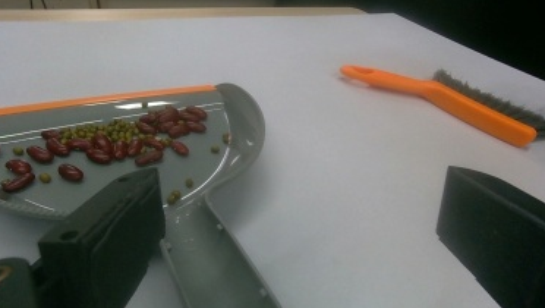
Prompt: point (497, 84) or point (142, 295) nearer to camera
Response: Point (142, 295).

Prompt: point (400, 258) or point (265, 46) nearer to camera
Response: Point (400, 258).

Prompt: point (314, 279) or point (387, 216) nearer to camera
Response: Point (314, 279).

Prompt: Tell me the distance from the camera to point (79, 22). Give it in centimetres.
Response: Roughly 34.7 centimeters.

Prompt: How far would I have to move to get from point (314, 279) to point (79, 22) in a straight line? Give it in centimetres.
Response: Roughly 36.3 centimeters.

Prompt: Estimate the distance that separates point (387, 216) and point (497, 84). Give it in centimetres.
Response: Roughly 36.9 centimeters.

